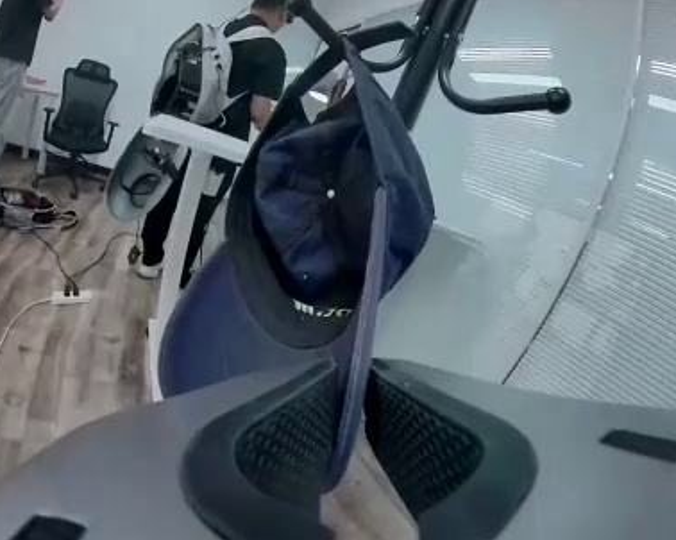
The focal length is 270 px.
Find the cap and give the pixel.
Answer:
[324,217]

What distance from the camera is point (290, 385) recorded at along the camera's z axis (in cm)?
9.0

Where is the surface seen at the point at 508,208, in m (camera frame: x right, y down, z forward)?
(0.758, -0.257, 1.038)

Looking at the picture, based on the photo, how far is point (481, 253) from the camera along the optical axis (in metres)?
1.132

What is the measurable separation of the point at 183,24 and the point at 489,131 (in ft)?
10.317

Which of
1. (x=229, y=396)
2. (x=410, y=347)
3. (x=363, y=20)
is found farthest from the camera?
(x=363, y=20)

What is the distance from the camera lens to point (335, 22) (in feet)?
7.850

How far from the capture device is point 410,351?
1392 mm

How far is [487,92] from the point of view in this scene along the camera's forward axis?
1100 millimetres

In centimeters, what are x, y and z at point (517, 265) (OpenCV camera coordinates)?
(75.3, 0.0, 100.1)

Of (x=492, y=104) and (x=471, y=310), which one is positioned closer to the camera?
(x=492, y=104)

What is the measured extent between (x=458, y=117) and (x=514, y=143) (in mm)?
384

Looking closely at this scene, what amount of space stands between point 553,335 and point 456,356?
1.458 ft

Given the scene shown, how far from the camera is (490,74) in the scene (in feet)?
3.530

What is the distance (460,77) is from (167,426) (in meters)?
1.802

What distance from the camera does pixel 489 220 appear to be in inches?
43.76

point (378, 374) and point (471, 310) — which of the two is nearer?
point (378, 374)

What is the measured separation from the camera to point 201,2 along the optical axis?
1860mm
